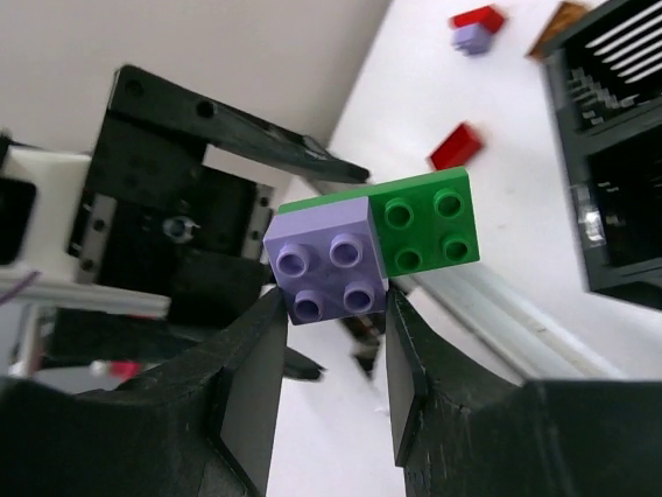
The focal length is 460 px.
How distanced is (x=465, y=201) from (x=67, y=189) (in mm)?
182

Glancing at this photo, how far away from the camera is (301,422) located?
71.8cm

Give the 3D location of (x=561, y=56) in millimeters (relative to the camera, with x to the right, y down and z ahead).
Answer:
(162, -135, 309)

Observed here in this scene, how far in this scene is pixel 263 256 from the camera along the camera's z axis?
265mm

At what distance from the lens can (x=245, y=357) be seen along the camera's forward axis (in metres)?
0.093

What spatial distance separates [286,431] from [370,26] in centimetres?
69.8

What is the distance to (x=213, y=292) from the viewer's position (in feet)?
0.801

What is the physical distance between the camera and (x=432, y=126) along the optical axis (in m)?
0.594

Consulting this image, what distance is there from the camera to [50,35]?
617mm

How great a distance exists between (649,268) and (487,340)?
24.8 centimetres

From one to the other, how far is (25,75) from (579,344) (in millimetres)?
743

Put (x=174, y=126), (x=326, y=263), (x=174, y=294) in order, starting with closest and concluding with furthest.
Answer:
1. (x=326, y=263)
2. (x=174, y=126)
3. (x=174, y=294)

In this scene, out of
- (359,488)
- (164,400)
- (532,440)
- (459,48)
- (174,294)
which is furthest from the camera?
(359,488)

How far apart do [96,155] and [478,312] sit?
40.3 cm

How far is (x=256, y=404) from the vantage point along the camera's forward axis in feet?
0.339

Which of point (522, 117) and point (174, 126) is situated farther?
point (522, 117)

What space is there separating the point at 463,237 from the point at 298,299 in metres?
0.056

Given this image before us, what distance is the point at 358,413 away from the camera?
24.07 inches

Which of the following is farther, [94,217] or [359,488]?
[359,488]

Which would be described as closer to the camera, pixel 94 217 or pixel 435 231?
pixel 435 231

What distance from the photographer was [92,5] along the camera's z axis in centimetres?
62.0

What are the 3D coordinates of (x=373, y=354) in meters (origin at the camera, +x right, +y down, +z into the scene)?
(0.057, 0.140, 0.610)

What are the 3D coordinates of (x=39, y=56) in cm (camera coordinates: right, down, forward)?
(-39.0, -25.6, 62.0)
